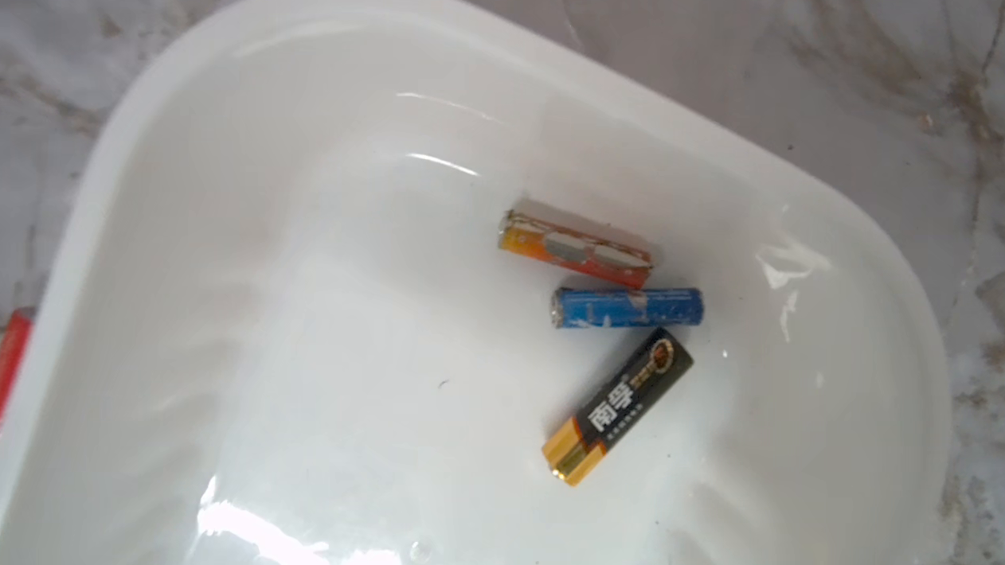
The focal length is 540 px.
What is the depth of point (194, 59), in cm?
8.9
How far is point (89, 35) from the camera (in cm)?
14.6
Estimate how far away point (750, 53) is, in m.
0.156
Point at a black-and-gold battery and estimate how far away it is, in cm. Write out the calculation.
Location: (660, 360)
Endpoints: (553, 471), (677, 342)
Size in pixels = √((677 − 553)² + (471 − 342)²) = 179 px
True size ≈ 4.9 cm
Depth = focal length × true size ÷ size in pixels = 540 × 4.9 ÷ 179 = 14.8 cm
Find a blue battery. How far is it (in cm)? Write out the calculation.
Location: (580, 307)
Endpoints: (552, 308), (702, 308)
Size in pixels = 702 − 552 = 150 px
True size ≈ 4.3 cm
Depth = focal length × true size ÷ size in pixels = 540 × 4.3 ÷ 150 = 15.5 cm
